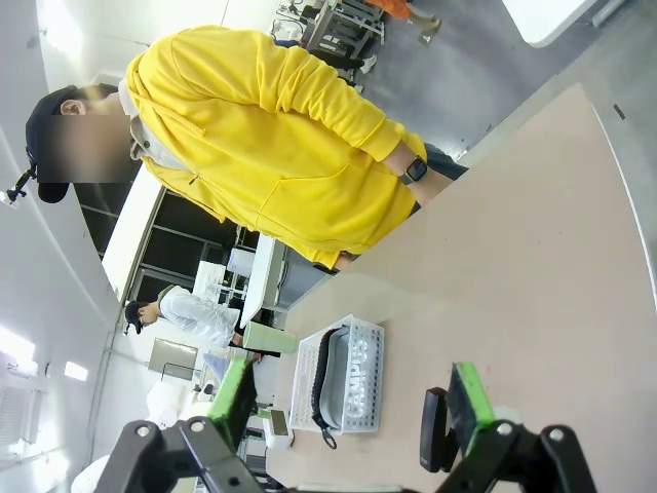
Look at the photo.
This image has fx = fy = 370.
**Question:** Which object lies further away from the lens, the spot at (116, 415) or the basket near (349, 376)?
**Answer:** spot at (116, 415)

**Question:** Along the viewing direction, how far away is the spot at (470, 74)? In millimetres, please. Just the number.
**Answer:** 2132

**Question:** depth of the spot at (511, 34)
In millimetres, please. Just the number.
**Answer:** 1769

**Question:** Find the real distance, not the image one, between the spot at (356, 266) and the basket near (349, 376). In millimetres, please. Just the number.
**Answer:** 322

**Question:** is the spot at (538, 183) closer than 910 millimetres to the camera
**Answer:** yes

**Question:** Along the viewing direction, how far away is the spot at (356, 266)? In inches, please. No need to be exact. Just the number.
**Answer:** 34

